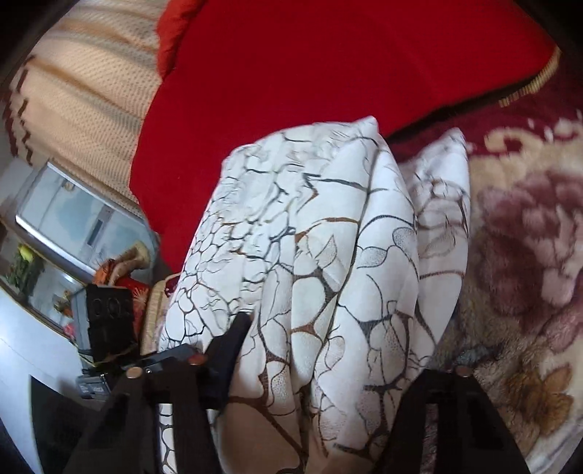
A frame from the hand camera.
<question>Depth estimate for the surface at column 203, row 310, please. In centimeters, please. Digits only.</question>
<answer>13.9</answer>
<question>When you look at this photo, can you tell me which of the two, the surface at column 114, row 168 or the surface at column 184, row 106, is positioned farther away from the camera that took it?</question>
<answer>surface at column 114, row 168</answer>
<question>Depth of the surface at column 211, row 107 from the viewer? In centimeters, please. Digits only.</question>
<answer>36.6</answer>
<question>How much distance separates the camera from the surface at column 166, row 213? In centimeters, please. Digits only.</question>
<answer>68.4</answer>
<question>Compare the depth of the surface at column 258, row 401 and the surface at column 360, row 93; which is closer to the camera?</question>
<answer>surface at column 258, row 401</answer>
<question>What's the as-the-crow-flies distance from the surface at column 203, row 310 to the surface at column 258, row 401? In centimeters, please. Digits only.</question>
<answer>8.5</answer>
